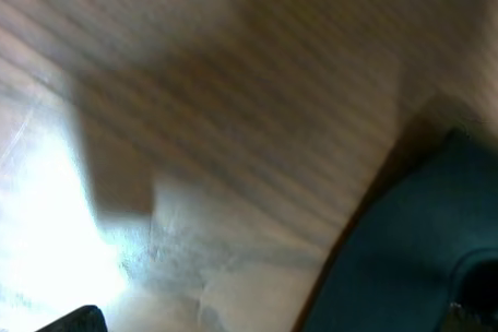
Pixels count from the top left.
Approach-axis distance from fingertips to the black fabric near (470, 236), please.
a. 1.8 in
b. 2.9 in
b.
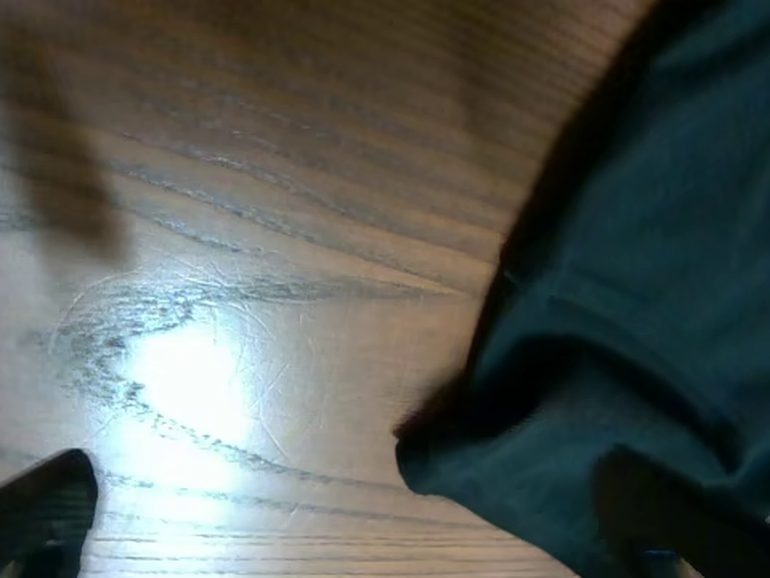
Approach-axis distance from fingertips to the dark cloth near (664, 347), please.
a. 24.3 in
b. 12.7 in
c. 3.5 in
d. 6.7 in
c.
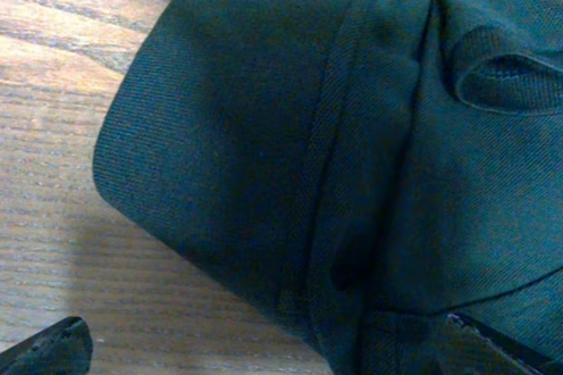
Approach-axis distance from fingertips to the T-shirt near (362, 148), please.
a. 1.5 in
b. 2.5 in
a.
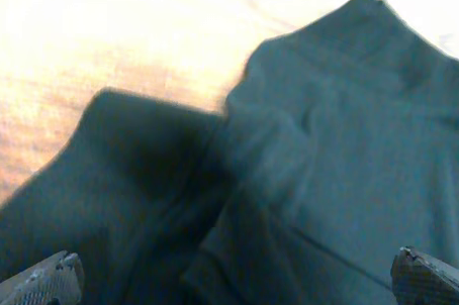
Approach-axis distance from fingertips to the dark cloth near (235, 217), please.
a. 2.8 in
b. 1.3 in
a.
